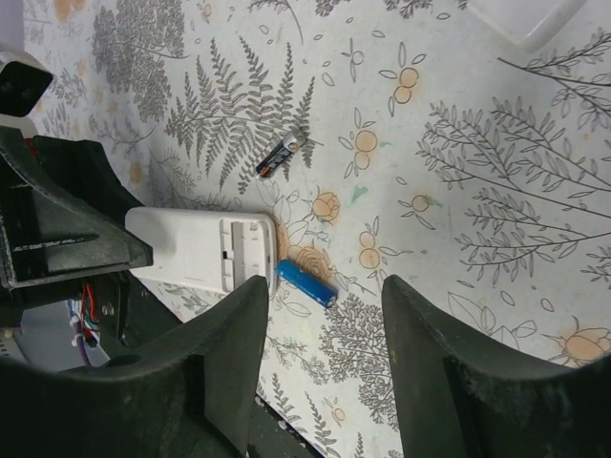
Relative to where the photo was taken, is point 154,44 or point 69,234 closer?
point 69,234

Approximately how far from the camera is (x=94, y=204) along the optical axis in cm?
33.6

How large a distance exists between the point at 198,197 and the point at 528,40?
237 mm

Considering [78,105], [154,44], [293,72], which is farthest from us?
[78,105]

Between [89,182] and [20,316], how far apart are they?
0.576ft

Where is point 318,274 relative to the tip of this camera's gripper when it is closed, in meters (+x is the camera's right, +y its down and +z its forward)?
(0.001, 0.007, 0.095)

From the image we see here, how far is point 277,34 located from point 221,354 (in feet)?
0.680

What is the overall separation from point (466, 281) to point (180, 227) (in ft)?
0.657

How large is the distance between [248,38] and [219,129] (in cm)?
6.3

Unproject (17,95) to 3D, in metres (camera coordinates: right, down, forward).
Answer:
(-0.204, -0.095, 0.303)

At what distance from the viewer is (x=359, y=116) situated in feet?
0.691

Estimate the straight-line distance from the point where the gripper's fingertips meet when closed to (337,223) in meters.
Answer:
0.084

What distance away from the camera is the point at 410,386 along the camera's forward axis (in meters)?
0.099

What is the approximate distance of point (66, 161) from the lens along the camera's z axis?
327 millimetres

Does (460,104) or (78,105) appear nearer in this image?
(460,104)

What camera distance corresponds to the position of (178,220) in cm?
29.9

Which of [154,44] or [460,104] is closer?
[460,104]

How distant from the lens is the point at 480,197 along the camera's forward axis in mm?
175

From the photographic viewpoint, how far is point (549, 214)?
0.515ft

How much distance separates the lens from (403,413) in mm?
107

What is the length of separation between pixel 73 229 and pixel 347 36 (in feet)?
0.681

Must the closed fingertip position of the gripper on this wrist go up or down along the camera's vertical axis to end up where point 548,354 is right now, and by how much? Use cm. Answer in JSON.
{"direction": "down", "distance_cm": 3.2}

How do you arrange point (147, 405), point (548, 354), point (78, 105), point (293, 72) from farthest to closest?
point (78, 105) → point (293, 72) → point (548, 354) → point (147, 405)

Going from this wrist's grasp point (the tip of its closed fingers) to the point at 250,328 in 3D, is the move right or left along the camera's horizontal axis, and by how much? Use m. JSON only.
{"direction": "left", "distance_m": 0.022}

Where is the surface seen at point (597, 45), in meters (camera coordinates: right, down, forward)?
(0.103, -0.065, 0.140)

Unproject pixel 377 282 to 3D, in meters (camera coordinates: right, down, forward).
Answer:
(0.038, 0.029, 0.217)

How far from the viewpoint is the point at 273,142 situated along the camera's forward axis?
25.5 cm
